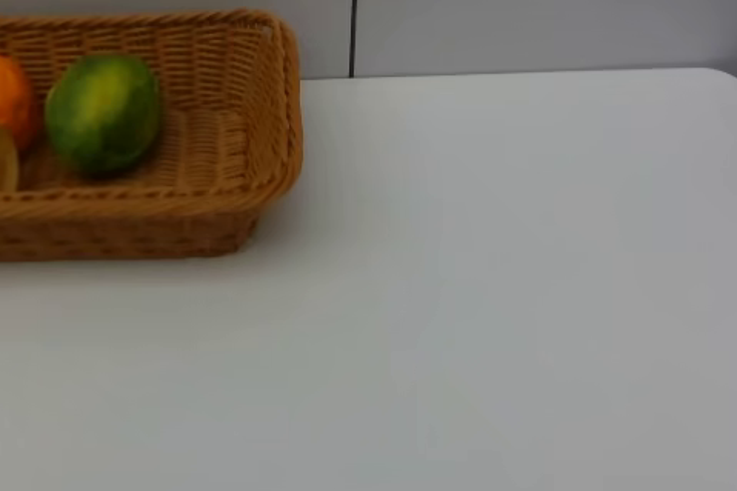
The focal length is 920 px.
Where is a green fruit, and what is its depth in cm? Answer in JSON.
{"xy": [102, 106], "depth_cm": 55.8}
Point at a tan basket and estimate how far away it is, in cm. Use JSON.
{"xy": [225, 157], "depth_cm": 60.9}
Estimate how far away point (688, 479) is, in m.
0.439
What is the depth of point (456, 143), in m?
0.624
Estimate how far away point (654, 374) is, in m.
0.482
